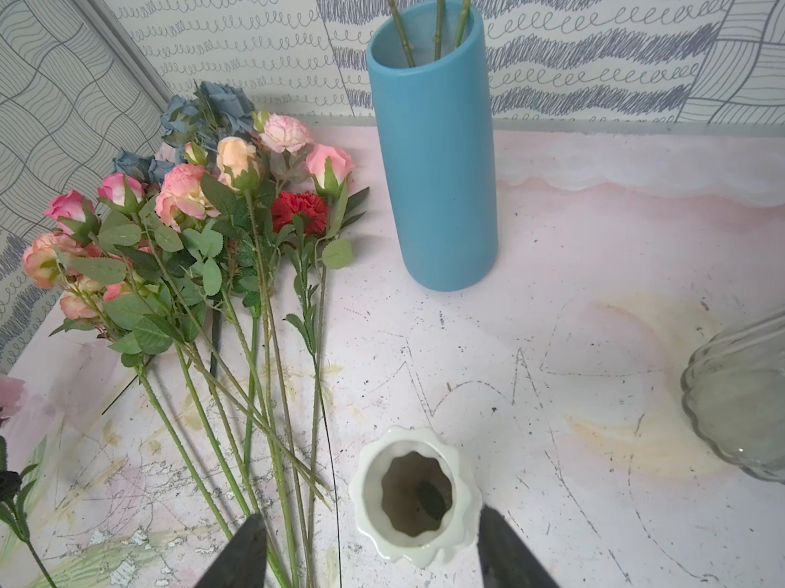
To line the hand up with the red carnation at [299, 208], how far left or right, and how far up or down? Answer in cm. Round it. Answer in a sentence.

Move 8 cm to the left and 1 cm up to align with the red carnation at [299, 208].

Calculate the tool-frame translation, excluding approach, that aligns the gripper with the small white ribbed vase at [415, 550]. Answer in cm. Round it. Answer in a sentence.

The alignment correction needed for the small white ribbed vase at [415, 550] in the gripper's frame is 2 cm to the right and 5 cm down.

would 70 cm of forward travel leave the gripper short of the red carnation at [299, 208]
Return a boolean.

False

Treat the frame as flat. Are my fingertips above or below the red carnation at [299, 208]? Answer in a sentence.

In the frame, the fingertips are below the red carnation at [299, 208].

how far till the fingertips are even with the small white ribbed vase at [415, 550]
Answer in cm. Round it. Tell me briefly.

Looks like 3 cm.

